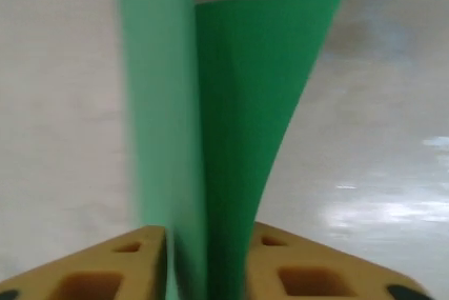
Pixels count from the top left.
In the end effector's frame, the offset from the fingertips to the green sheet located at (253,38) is 0.01 metres to the right, 0.04 metres up and 0.01 metres forward.
